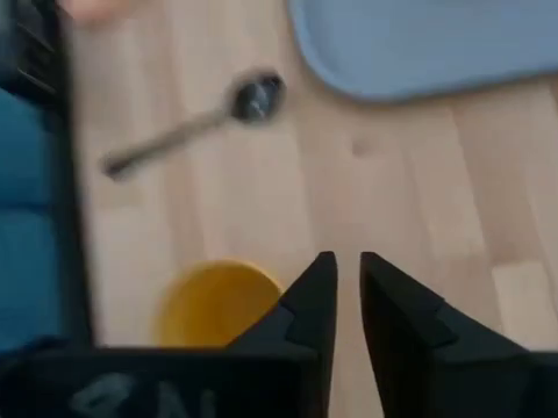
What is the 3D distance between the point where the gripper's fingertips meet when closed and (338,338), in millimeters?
215

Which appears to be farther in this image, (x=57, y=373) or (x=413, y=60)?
(x=413, y=60)

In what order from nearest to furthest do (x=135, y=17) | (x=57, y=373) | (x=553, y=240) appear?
(x=57, y=373), (x=553, y=240), (x=135, y=17)

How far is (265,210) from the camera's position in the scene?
322mm

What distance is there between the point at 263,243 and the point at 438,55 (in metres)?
0.230

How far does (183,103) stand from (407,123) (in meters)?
0.199

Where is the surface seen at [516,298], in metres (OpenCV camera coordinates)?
(0.197, 0.075, 0.293)

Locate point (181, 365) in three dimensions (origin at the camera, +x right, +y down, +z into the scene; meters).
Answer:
(-0.009, 0.014, 0.034)

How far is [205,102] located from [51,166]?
0.143 m

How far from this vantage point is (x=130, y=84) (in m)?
0.350

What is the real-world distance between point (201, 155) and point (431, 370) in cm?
30.0

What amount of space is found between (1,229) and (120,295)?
12.9 cm

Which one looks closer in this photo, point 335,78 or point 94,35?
point 335,78

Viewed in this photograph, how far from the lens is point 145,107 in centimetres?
34.5

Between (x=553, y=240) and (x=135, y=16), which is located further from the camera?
(x=135, y=16)

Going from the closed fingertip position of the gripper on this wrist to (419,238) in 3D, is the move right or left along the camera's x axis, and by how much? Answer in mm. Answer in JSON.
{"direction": "right", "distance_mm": 97}

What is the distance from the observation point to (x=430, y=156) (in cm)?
31.6

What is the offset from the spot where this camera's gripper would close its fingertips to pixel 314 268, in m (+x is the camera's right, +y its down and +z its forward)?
(-0.012, -0.004, -0.017)

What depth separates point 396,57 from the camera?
12.99 inches

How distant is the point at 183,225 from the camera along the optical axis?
0.326 metres

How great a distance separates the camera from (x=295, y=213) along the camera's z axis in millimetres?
320

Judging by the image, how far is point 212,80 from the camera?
34.4 cm

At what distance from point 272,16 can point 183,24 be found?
0.083 metres

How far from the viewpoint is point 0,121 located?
0.354 m

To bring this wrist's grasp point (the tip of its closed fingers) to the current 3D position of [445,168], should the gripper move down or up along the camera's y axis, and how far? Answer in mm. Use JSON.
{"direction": "up", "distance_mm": 53}

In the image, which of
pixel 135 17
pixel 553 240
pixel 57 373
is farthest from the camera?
pixel 135 17

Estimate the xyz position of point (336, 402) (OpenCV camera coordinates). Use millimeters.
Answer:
(46, 154, 295)
